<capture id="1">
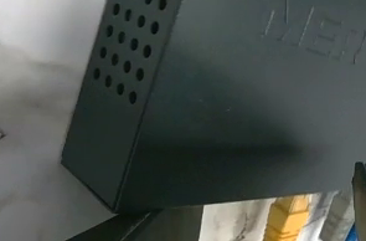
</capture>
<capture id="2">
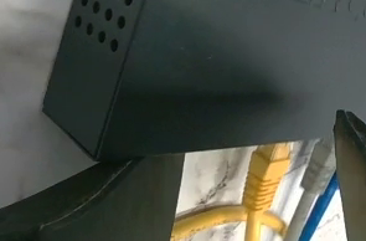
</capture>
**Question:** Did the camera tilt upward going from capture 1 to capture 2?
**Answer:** no

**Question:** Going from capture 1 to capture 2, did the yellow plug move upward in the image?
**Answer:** yes

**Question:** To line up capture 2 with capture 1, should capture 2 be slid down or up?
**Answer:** down

